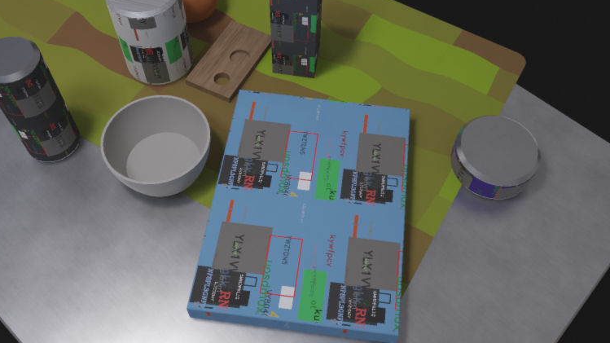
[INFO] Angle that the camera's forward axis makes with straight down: 31°
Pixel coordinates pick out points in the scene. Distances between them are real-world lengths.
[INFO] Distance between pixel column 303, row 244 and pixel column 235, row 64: 0.24 metres
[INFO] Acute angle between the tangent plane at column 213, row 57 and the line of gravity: 90°
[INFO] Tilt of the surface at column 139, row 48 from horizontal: 90°
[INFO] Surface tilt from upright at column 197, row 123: 13°
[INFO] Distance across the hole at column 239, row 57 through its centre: 0.02 metres
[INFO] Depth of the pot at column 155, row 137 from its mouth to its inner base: 0.04 metres
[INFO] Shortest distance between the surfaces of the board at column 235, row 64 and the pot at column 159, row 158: 0.05 metres
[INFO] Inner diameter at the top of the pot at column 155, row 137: 0.10 metres
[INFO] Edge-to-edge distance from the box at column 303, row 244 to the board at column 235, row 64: 0.01 metres
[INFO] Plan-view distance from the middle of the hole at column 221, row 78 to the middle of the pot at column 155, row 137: 0.12 metres
